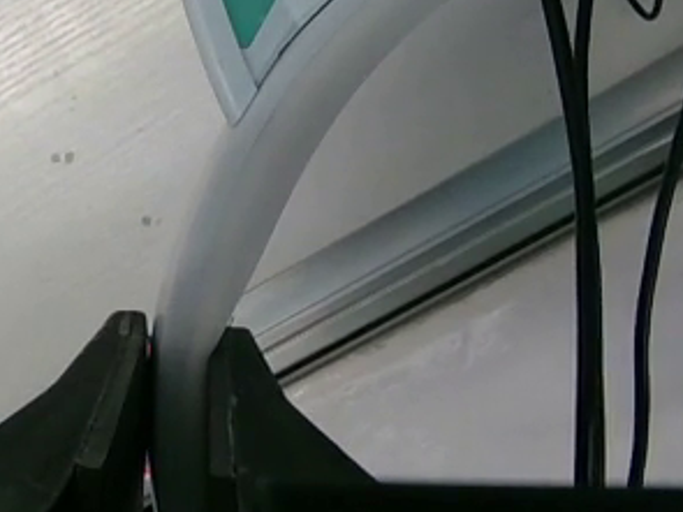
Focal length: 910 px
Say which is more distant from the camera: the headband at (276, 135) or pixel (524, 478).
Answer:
Pixel (524, 478) sits farther back.
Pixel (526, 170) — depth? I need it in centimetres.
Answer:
Its depth is about 36 cm.
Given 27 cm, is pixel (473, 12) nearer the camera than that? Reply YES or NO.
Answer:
NO
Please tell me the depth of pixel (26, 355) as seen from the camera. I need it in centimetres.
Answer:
Its depth is about 36 cm.
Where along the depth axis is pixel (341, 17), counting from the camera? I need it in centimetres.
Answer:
Estimated at 13 cm.
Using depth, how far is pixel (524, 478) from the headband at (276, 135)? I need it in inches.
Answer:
Approximately 12 in.
